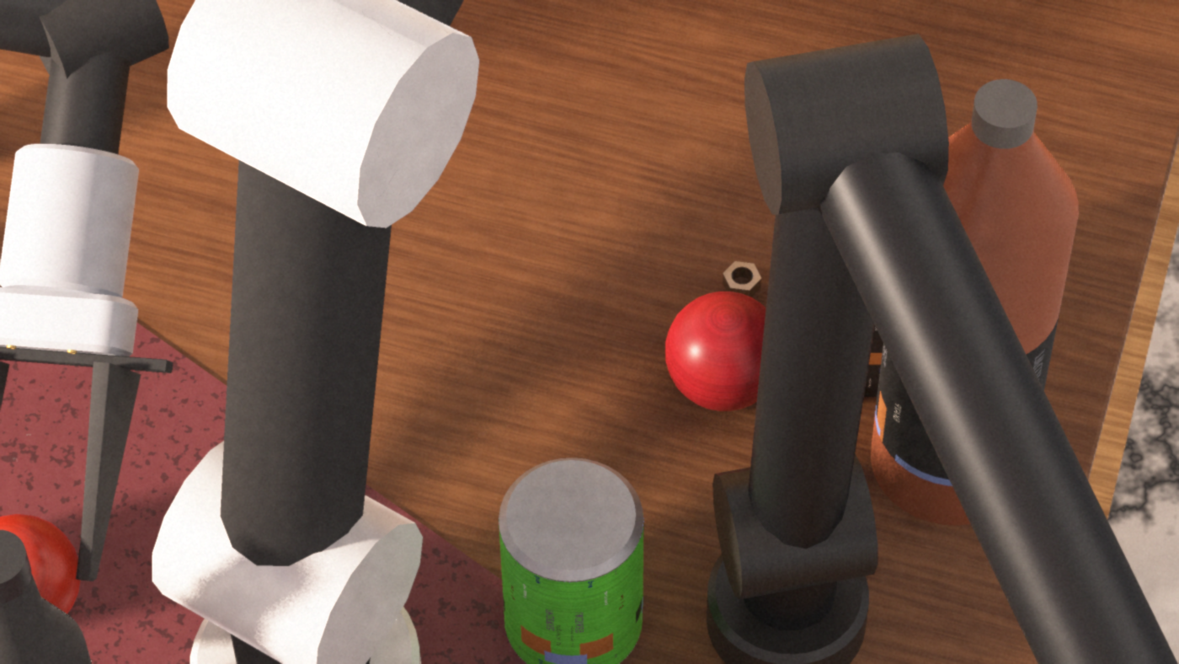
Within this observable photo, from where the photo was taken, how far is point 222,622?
60.76 inches

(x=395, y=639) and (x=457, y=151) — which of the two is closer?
(x=395, y=639)

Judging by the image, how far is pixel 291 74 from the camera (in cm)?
130.7

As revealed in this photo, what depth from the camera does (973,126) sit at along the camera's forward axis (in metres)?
1.509

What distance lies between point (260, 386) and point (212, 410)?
0.343m

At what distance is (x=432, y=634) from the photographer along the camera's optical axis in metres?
1.689

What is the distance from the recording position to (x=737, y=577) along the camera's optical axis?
159.8 centimetres

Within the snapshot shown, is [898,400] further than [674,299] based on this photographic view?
No

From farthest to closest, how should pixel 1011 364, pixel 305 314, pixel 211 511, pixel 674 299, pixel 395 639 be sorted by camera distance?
pixel 674 299 > pixel 395 639 > pixel 211 511 > pixel 305 314 > pixel 1011 364

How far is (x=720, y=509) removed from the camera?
1.614 metres

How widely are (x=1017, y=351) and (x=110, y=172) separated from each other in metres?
0.546

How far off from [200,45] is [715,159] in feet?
1.982

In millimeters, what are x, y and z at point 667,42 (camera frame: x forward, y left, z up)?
(1930, -48, 177)

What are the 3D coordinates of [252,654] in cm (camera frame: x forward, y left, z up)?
(158.2, 17.0, -16.2)

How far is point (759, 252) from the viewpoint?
1.838m

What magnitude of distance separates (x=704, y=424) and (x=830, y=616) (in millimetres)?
161

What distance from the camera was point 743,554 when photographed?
1.577 meters
